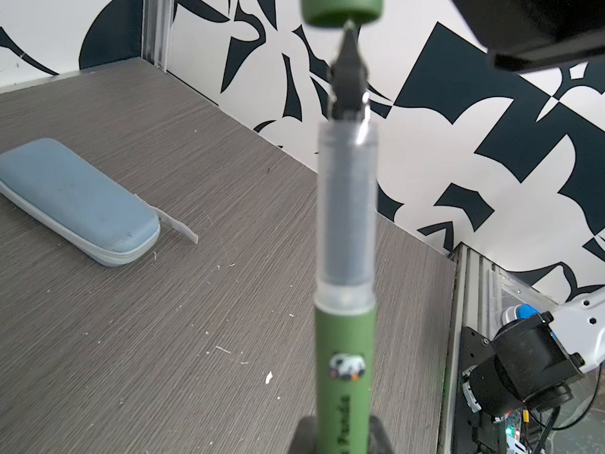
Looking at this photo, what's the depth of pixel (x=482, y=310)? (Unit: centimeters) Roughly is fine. 56
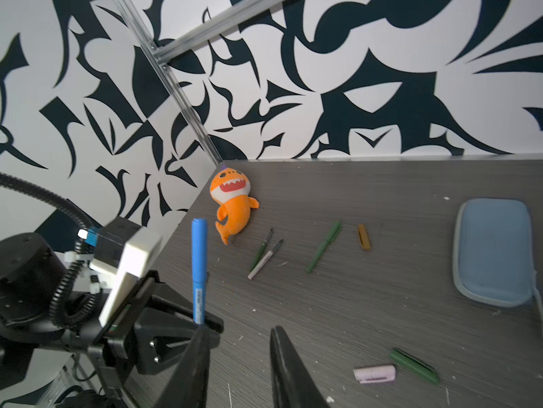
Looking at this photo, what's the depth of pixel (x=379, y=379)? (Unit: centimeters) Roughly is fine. 36
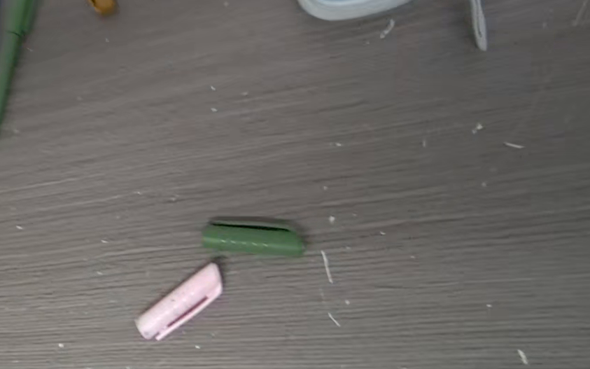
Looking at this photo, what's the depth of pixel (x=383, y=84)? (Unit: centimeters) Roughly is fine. 30
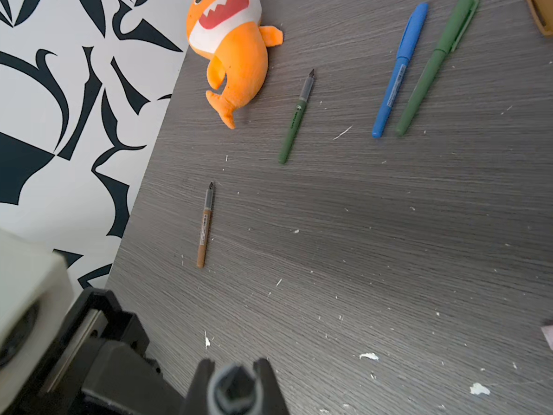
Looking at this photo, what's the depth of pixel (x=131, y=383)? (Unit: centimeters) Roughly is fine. 12
